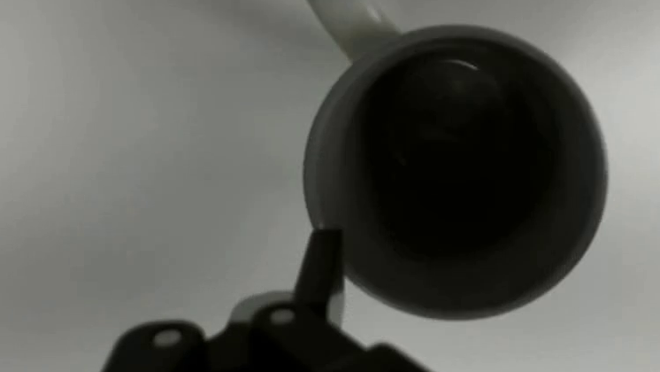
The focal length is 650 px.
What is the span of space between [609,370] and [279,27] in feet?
0.748

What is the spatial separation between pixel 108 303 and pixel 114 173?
7.0cm

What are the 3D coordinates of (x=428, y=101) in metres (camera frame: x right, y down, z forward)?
(0.042, -0.036, 0.275)

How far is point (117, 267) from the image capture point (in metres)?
0.339

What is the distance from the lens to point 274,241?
320mm

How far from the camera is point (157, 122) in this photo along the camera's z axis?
0.314 m

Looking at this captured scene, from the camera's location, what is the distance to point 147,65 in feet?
1.008

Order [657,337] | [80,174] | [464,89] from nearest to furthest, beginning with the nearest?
1. [464,89]
2. [657,337]
3. [80,174]

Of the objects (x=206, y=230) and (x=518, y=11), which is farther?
(x=206, y=230)

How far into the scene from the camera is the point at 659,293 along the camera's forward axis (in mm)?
295

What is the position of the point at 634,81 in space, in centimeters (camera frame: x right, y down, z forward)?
(13.4, -4.6, 27.2)

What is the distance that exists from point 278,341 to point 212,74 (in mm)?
212

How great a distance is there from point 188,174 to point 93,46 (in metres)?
0.072

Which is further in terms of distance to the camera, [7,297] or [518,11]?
[7,297]

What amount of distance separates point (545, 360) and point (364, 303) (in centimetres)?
9.4

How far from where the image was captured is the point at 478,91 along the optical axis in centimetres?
26.9

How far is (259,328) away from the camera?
11.4 centimetres

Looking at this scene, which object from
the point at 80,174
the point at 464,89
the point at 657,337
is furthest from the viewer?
the point at 80,174

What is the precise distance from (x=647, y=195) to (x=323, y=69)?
0.158 m

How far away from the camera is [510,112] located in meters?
0.266

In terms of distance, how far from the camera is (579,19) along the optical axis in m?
0.269

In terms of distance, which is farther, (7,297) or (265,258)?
(7,297)

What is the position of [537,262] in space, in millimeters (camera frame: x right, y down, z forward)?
(63, 23, 192)
